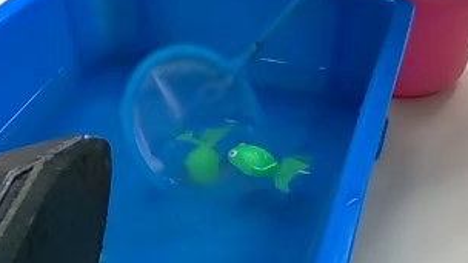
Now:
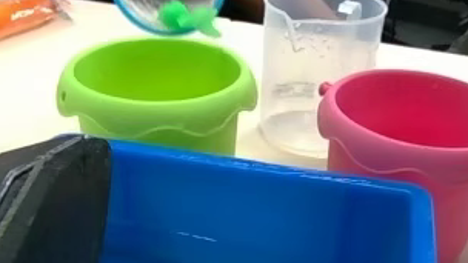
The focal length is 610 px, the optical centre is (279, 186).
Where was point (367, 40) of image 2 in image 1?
out of view
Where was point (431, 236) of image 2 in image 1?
[406, 36]
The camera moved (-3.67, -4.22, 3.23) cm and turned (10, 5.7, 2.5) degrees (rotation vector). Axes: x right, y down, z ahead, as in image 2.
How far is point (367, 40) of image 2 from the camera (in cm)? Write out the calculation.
In image 1: out of view, so can't triangulate
Depth by eye: about 41.6 cm
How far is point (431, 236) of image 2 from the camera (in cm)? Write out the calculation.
In image 1: (406, 36)
Lens distortion: small
Corrected for the turn = (406, 36) rotated by (-10, -5.7, -2.5) degrees = (337, 143)
Disparity in x = 337 - 431 = -94 px
Pixels from centre = 337 - 279 = 58 px
Depth = (focal length * move right - pixels from centre * move ahead) / disparity = (610 * (-3.67) - 58 * 3.23) / (-94) = (-2238.7 - 187.34) / (-94) = -2426.04 / (-94) = 25.8 cm
